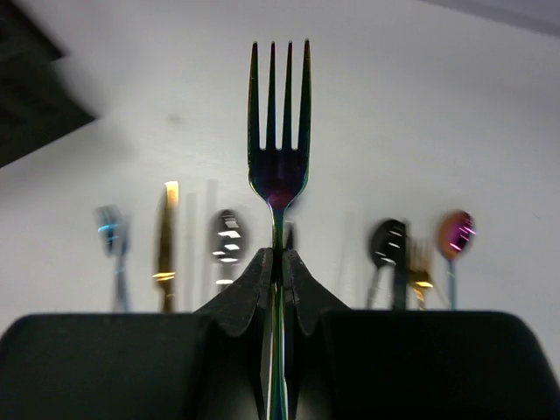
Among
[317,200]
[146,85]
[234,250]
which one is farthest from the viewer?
[146,85]

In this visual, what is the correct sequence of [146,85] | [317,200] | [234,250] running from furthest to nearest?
[146,85] > [317,200] > [234,250]

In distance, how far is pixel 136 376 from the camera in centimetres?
3.1

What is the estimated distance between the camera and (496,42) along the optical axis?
43.6 cm

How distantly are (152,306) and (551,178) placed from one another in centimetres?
47.9

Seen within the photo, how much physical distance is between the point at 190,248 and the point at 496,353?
0.371m

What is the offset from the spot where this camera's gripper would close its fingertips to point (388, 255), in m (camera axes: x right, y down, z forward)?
(0.118, 0.029, 0.218)

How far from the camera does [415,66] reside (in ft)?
1.407

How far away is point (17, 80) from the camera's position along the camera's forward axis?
30.7 cm

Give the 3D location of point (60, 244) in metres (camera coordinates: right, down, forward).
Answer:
(-0.242, 0.040, 0.382)

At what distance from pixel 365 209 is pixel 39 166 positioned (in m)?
0.382

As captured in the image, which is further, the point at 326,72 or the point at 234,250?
the point at 326,72

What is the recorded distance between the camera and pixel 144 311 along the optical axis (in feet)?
1.208

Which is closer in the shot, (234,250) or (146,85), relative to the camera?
(234,250)

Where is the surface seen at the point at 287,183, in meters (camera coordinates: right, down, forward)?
(0.004, -0.010, 0.135)

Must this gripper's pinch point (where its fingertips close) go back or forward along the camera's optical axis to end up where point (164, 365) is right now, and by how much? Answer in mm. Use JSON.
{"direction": "back", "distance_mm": 113}

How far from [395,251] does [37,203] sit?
405 mm

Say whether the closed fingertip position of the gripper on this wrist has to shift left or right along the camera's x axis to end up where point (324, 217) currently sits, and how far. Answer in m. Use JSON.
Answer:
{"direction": "right", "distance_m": 0.053}

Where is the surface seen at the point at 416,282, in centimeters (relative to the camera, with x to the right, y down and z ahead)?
(15.2, 8.0, 37.2)

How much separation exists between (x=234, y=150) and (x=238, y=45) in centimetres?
14.2

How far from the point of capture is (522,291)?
0.374 meters

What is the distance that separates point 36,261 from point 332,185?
342mm

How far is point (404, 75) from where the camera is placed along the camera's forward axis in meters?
0.426

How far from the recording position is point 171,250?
38.0cm

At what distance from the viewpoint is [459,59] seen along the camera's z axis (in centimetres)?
43.1

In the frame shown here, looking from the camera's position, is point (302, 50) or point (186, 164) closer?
point (186, 164)

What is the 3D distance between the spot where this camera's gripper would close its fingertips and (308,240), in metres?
0.238
